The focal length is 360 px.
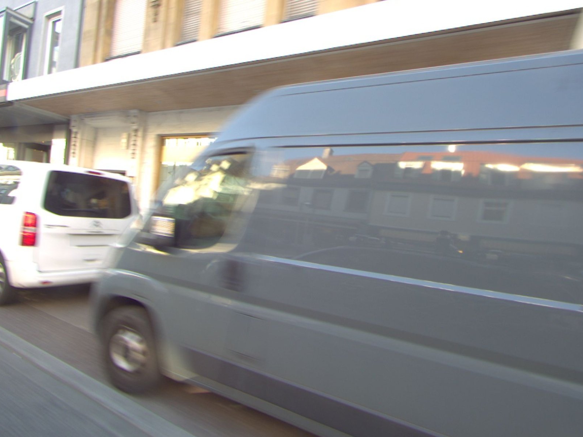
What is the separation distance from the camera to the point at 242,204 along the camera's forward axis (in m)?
2.32

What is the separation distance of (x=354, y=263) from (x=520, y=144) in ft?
3.08

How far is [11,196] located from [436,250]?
4.97 m

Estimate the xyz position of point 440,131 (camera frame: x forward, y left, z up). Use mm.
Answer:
(1861, -745, 421)

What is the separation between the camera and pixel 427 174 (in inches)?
73.8

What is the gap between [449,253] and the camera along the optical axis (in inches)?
69.6

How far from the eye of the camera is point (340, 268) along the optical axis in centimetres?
200

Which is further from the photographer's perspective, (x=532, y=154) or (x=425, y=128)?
(x=425, y=128)

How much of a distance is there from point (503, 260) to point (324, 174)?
975 mm

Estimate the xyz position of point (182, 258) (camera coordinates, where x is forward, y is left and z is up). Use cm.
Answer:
(254, 78, -28)

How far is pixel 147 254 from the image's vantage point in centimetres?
273

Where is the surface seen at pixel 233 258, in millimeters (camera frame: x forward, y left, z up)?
(2243, 370, -245)

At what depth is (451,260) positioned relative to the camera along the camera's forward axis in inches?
68.6

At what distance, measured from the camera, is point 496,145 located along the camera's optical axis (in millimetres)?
1748

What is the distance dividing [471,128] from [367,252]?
2.51 ft

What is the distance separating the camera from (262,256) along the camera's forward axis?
2235 mm

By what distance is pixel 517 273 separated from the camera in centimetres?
163

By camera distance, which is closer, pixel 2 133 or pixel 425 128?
pixel 425 128

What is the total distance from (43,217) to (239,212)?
3.50m

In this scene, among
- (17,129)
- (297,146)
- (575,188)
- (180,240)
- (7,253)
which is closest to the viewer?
(575,188)

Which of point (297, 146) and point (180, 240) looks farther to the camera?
point (180, 240)

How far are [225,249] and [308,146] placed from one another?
2.75 ft

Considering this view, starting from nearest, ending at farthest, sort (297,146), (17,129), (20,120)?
(297,146), (20,120), (17,129)
